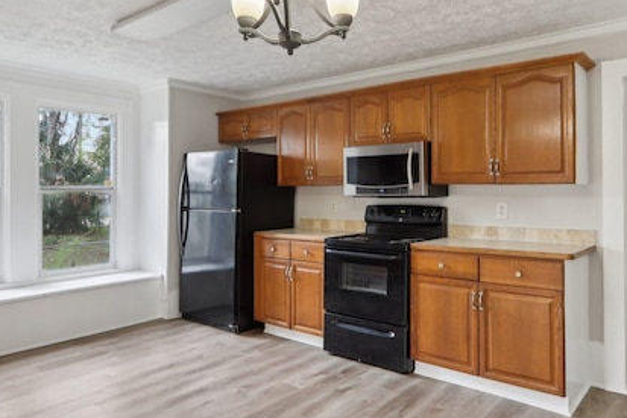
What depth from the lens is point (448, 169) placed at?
136 inches

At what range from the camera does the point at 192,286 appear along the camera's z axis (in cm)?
485

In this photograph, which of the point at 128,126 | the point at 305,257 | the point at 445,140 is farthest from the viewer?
the point at 128,126

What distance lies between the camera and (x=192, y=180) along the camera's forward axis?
476cm

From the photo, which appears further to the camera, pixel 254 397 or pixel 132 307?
pixel 132 307

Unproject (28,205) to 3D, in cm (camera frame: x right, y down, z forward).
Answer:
(-245, -4, 448)

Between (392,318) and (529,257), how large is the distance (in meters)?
1.08

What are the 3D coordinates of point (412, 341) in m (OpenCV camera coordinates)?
(0.70, 0.91, 3.37)

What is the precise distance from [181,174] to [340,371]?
2576 millimetres

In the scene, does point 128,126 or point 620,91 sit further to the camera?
point 128,126

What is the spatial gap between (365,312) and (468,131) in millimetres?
1515

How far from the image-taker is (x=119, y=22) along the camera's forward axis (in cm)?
309

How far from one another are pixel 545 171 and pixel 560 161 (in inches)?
4.3

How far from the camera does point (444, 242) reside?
11.1 ft

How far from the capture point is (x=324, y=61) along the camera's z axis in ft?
12.9

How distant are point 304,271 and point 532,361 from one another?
6.35 feet

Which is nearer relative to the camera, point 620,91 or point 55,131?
point 620,91

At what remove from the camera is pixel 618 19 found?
2.77 m

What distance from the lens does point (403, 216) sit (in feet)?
13.0

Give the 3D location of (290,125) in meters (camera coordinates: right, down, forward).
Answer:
(-0.20, -0.79, 4.53)

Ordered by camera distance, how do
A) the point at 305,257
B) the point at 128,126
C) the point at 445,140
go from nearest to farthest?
the point at 445,140 → the point at 305,257 → the point at 128,126

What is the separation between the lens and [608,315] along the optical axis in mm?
2995

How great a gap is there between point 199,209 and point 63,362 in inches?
63.1
